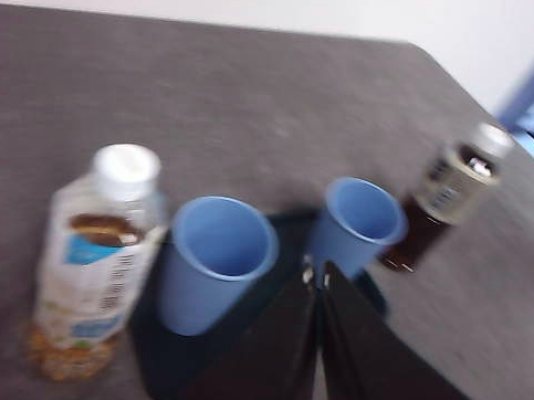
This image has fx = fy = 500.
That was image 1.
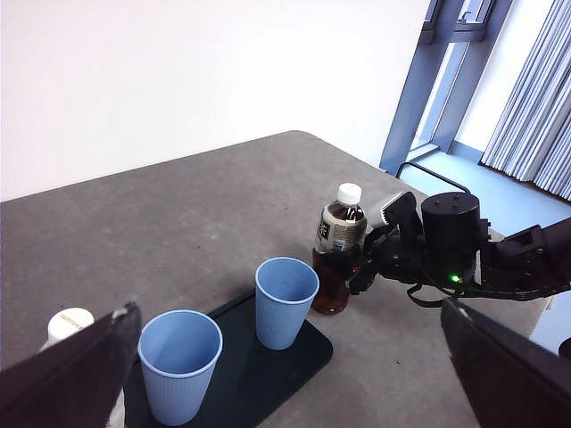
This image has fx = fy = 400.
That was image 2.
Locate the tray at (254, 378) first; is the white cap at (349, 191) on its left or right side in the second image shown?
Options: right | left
right
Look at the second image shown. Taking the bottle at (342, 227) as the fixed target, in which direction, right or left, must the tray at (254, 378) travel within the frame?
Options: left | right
right
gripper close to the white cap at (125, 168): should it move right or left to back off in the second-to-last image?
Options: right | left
right
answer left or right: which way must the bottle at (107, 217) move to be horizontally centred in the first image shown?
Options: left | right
right
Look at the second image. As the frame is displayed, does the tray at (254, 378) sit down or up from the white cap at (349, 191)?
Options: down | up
down
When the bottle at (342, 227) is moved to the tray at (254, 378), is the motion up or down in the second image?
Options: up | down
down
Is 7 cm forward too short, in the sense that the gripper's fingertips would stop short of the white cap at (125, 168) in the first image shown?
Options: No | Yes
Yes
